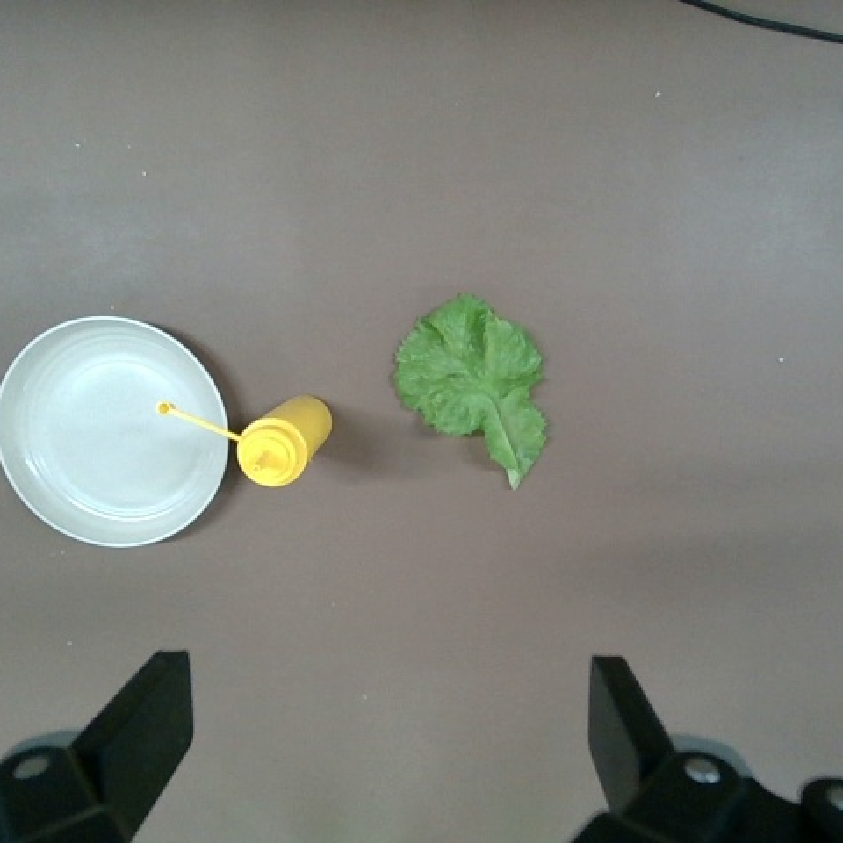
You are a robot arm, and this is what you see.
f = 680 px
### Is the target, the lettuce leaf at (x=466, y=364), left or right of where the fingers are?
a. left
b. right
b. right

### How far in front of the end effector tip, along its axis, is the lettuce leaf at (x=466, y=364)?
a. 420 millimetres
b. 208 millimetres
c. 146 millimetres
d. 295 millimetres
a. 420 millimetres

